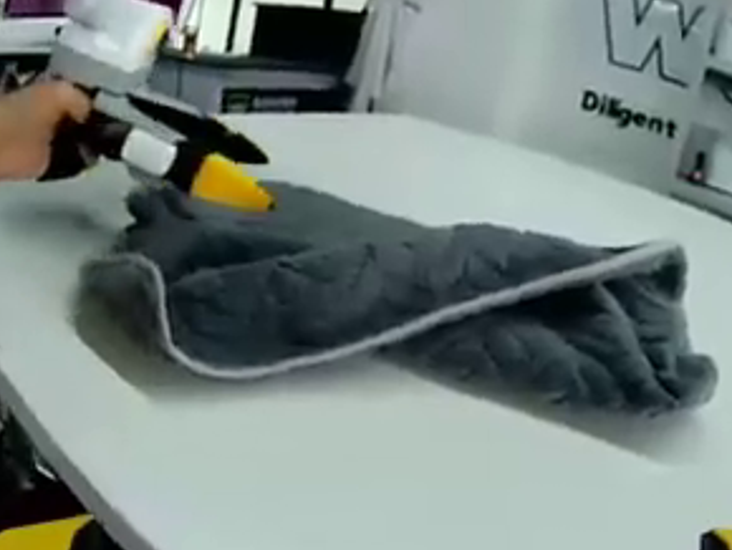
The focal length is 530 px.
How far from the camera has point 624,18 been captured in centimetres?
234.2

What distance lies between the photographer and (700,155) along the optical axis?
2.099 metres

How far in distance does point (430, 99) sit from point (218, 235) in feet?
9.081

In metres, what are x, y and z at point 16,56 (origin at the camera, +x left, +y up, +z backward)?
(0.380, 0.239, -0.452)

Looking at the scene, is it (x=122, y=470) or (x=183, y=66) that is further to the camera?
(x=183, y=66)

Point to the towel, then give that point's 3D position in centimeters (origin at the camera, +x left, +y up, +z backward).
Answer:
(410, 306), at (-2.1, -1.5, -25.1)

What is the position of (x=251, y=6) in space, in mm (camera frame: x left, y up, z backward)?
(1035, 2393, -4247)

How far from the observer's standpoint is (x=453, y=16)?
264.9 cm

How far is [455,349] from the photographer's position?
10.04 inches

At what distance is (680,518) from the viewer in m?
0.180

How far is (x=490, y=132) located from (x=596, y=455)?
2711mm

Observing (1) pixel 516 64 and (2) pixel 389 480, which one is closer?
(2) pixel 389 480

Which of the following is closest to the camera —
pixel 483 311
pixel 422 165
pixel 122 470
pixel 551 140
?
pixel 122 470

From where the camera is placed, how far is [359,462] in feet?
0.640

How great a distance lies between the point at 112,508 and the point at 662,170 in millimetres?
2888

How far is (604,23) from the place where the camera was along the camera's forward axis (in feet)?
7.900

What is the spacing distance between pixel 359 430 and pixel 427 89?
9.393 feet

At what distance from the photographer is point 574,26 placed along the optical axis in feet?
8.181
